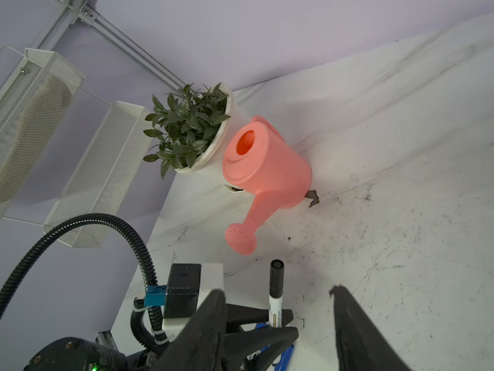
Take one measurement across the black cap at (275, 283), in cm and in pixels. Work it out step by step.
True size ≈ 3.6 cm
Edges: (275, 297), (277, 259)
Size in the image = √((277 - 275)² + (297 - 259)²) = 38 px
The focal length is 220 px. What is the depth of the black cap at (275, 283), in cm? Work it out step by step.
Distance from the camera = focal length · true size / size in the image = 220 · 3.6 / 38 = 20.8 cm
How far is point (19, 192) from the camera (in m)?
0.496
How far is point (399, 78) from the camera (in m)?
0.345
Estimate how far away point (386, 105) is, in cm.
34.1
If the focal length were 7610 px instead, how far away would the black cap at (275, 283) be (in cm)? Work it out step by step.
Distance from the camera = focal length · true size / size in the image = 7610 · 3.6 / 38 = 720.9 cm
